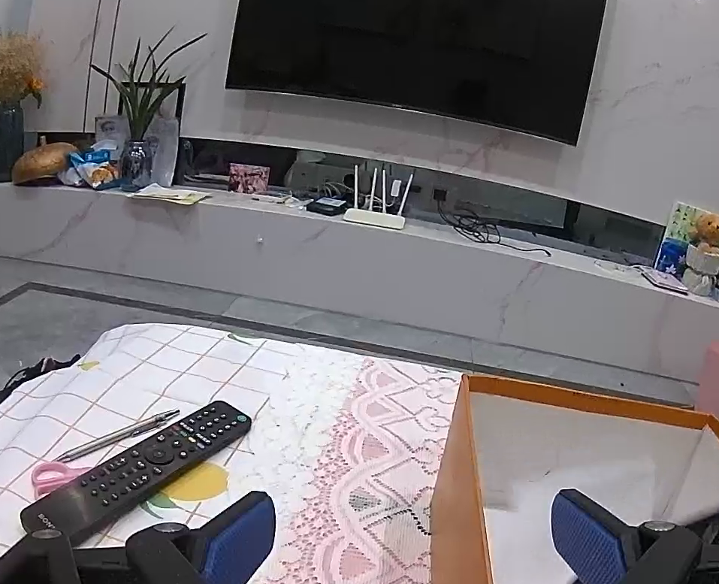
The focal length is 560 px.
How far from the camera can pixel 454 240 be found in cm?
176.1

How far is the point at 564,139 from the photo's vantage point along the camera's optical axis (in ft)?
5.696

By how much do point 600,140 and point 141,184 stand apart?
5.366ft

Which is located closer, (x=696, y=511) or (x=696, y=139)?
(x=696, y=511)

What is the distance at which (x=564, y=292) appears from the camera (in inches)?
68.40

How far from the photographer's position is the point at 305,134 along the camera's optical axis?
196.4 centimetres

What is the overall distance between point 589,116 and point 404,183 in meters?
0.691

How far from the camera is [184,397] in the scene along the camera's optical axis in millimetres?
519

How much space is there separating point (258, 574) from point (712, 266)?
1945 mm

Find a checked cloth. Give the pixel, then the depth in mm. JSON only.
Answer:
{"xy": [35, 443], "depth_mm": 417}

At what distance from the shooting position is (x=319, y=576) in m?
0.335

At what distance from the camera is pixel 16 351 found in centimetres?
136.2

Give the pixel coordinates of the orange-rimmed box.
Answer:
(467, 526)

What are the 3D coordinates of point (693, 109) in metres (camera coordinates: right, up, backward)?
(1.170, 0.703, -1.704)

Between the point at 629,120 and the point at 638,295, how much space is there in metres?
0.626

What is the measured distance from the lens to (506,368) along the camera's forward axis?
65.12 inches

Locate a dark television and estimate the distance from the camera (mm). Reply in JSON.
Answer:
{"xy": [420, 19], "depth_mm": 1683}

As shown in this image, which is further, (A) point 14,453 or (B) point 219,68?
(B) point 219,68

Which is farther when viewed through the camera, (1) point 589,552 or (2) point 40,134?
(2) point 40,134

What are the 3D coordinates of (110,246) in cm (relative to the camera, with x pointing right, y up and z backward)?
(-91.4, 18.6, -192.7)

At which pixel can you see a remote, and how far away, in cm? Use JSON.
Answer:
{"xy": [140, 477], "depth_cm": 38.4}
